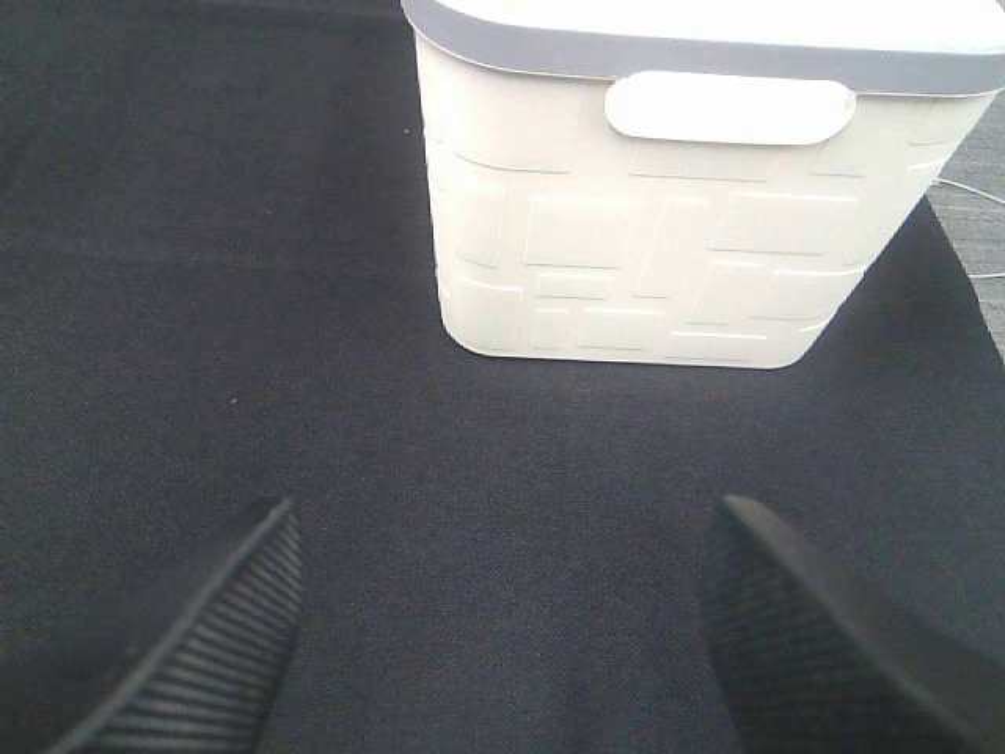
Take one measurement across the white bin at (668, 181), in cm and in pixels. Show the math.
Physical span ~ 20.7 cm
Edge pixels: (431, 183), (930, 183)
Apparent span = 930 - 431 = 499 px
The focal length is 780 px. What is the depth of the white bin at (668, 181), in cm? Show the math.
Distance = focal length * physical span / apparent span = 780 * 20.7 / 499 = 32.4 cm
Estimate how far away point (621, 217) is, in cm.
34.2
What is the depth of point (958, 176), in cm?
58.8
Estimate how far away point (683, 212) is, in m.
0.339
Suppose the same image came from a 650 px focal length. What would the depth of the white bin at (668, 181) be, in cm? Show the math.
Distance = focal length * physical span / apparent span = 650 * 20.7 / 499 = 27.0 cm
